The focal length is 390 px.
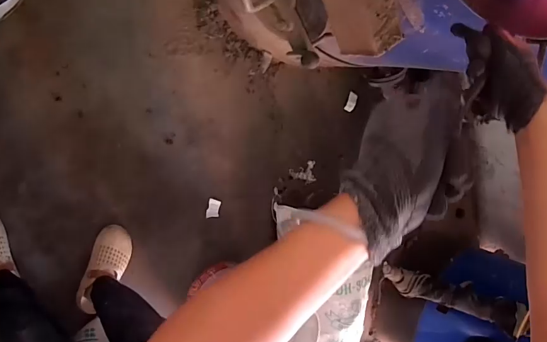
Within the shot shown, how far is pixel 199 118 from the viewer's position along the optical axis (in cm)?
111.3

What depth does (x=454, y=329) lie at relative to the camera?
4.863 feet

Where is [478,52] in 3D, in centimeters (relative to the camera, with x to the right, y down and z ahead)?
(18.7, -12.1, 32.1)

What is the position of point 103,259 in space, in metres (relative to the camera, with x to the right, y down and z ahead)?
(-0.460, 0.216, 0.950)

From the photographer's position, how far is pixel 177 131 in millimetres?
1082

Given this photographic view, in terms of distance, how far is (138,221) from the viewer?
1039mm

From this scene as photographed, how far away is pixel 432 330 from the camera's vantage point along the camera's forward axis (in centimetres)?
161.5

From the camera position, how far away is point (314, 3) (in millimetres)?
696

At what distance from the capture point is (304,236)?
24.8 centimetres

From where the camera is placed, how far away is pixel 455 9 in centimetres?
57.4

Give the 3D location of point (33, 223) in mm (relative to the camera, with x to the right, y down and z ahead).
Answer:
(-572, 94, 788)

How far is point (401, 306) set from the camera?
1.71 meters
